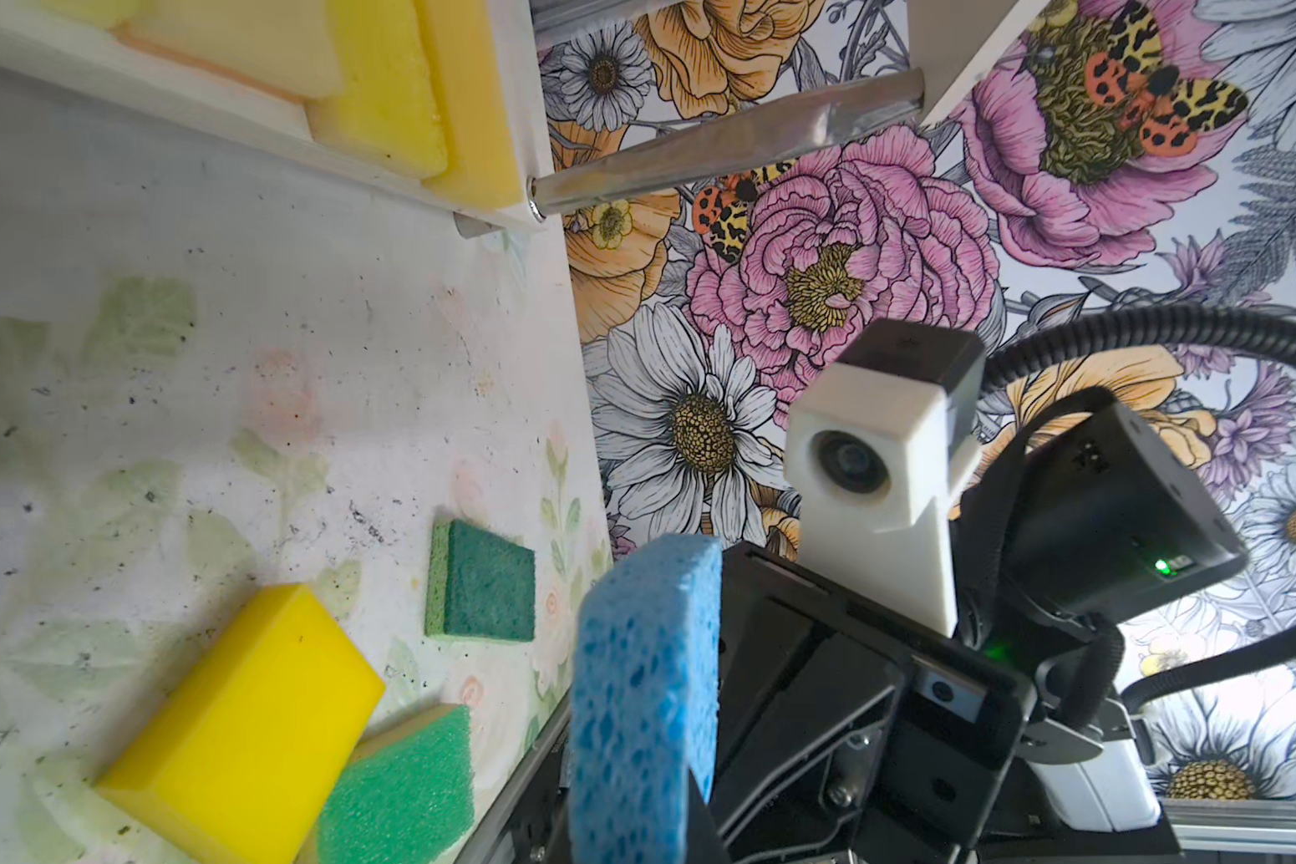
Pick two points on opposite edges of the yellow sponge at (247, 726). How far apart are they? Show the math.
True size ≈ 7.2 cm
Edge pixels: (188, 677), (328, 794)
Size in pixels = √((328 - 188)² + (794 - 677)²) = 182 px
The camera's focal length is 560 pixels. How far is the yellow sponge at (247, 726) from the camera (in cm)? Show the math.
Distance = focal length · true size / size in pixels = 560 · 7.2 / 182 = 22.2 cm
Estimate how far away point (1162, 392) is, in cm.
63.7
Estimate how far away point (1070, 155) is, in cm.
61.8
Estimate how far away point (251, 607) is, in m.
0.237
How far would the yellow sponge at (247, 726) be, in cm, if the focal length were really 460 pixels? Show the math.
Distance = focal length · true size / size in pixels = 460 · 7.2 / 182 = 18.2 cm
